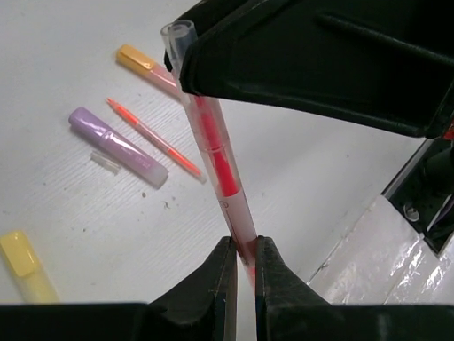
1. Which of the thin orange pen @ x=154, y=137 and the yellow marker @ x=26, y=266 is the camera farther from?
thin orange pen
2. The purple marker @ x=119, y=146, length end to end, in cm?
12.1
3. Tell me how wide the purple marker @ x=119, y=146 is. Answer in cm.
2.8
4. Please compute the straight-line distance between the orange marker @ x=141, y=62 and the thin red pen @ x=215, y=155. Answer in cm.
36.3
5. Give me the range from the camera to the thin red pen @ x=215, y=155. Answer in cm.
11.1
